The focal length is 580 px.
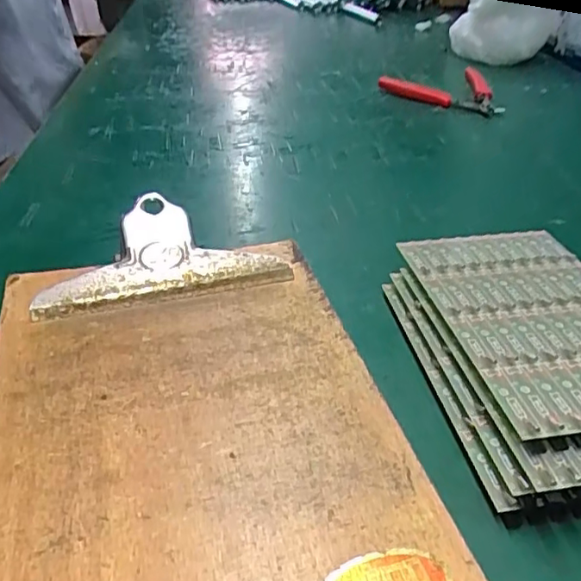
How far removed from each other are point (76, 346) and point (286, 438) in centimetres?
10.0

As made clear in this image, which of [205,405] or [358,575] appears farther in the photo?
[205,405]

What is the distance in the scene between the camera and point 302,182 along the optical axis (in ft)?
1.301

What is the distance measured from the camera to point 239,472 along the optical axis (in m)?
0.194

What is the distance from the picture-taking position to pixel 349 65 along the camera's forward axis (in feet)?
2.155

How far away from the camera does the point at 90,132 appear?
1.551 ft

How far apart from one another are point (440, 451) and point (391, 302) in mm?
84

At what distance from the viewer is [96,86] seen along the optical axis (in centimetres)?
54.8

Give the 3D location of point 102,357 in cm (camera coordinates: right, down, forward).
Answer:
(-7.8, 2.8, 24.0)

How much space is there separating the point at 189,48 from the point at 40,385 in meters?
0.552

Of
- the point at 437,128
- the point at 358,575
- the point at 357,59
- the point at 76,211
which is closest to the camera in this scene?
the point at 358,575

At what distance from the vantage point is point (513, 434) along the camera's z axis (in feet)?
0.636

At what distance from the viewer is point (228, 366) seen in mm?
234

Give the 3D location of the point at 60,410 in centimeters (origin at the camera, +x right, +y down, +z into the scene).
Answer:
(-8.5, 4.5, 21.5)

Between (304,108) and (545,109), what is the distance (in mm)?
228

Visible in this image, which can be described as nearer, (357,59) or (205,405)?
(205,405)

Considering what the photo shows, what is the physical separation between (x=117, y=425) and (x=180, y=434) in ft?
0.079

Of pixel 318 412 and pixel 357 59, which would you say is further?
pixel 357 59

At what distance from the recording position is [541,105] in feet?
1.819

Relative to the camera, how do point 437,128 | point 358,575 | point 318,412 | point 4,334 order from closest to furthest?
point 358,575 < point 318,412 < point 4,334 < point 437,128

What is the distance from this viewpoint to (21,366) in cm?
23.2

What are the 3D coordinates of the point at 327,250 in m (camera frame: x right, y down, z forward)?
(0.021, -0.022, 0.325)

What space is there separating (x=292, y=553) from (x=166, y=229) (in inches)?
6.51
